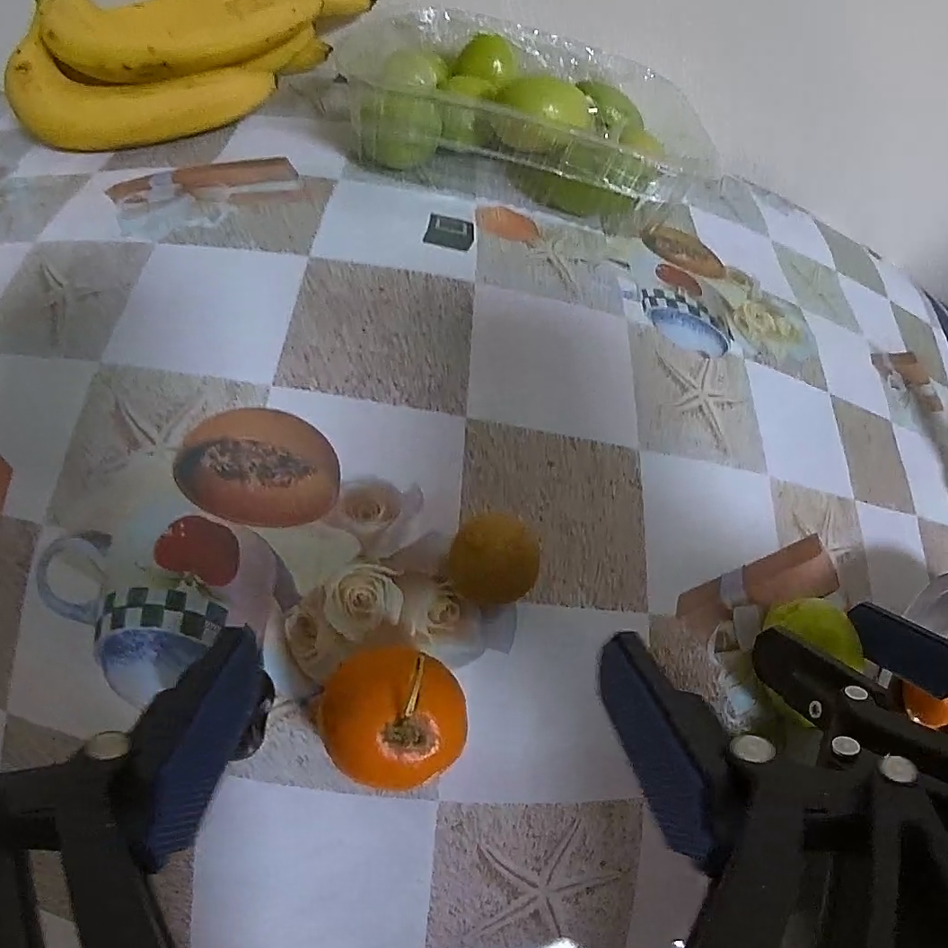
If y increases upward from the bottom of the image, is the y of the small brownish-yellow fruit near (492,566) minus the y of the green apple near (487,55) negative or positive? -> negative
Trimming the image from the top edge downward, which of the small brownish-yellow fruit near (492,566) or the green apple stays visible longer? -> the small brownish-yellow fruit
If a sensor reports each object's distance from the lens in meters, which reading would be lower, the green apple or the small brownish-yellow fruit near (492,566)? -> the small brownish-yellow fruit
